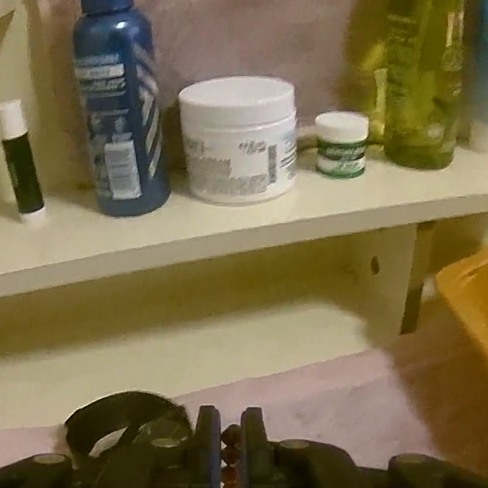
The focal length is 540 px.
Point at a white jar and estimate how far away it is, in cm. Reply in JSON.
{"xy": [237, 120], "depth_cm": 25.3}
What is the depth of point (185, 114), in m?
0.263
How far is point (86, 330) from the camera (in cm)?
35.5
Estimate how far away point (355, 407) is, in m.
0.281
